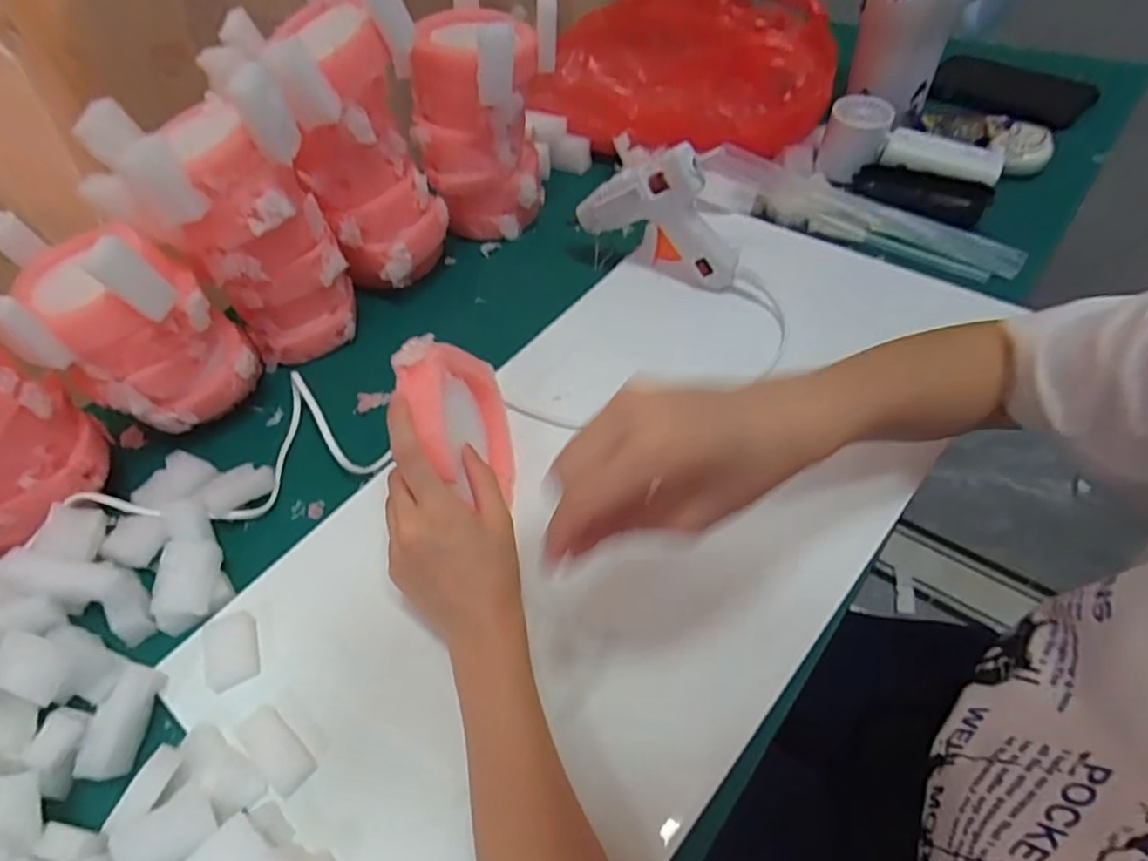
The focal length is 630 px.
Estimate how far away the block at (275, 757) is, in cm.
34.5
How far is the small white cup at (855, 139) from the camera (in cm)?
58.5
